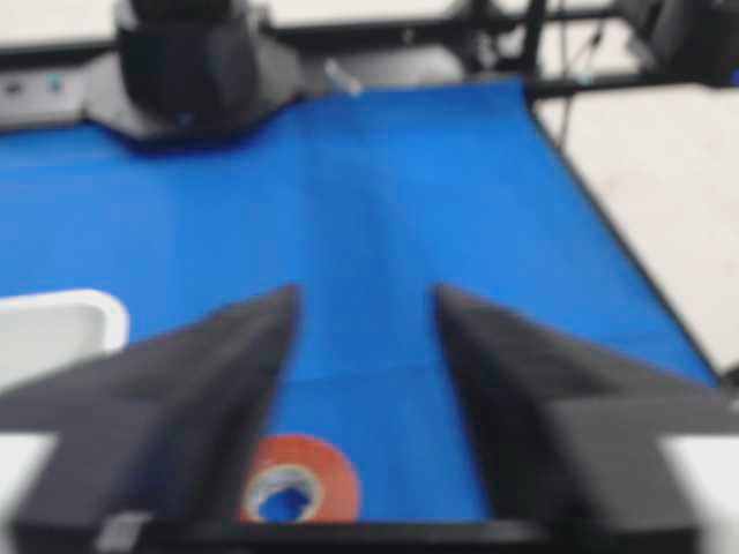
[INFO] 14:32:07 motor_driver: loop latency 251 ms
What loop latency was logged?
The logged loop latency was 251 ms.

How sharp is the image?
It is quite blurry and low in detail, especially around the gripper fingers.

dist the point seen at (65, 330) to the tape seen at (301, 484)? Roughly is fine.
15 inches

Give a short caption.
Gripper above a blue work surface

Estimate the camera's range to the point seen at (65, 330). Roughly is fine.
18 inches

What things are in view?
A blue-covered table, an orange ring-shaped roll, part of a white tray, dark gripper fingers and some black equipment at the back.

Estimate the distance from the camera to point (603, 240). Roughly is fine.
22 inches

